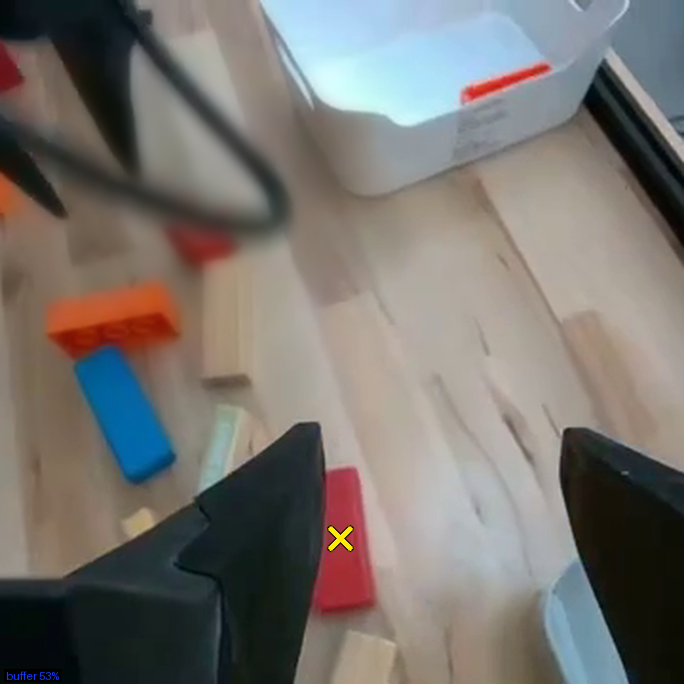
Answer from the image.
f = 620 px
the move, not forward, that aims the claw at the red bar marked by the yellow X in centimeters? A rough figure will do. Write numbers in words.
three centimetres to the left, then thirteen centimetres down
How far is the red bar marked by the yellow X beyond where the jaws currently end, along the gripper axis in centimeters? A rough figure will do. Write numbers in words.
fourteen centimetres
